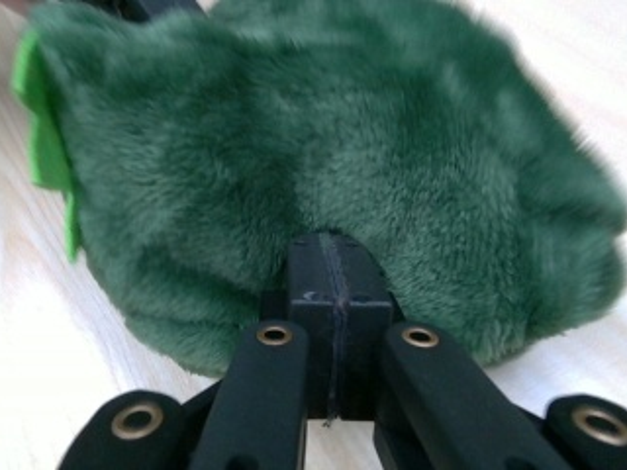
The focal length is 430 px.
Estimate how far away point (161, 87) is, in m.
0.095
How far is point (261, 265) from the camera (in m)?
0.098
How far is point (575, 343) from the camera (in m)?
0.129
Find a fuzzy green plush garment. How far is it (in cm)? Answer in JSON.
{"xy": [267, 122], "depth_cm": 10.9}
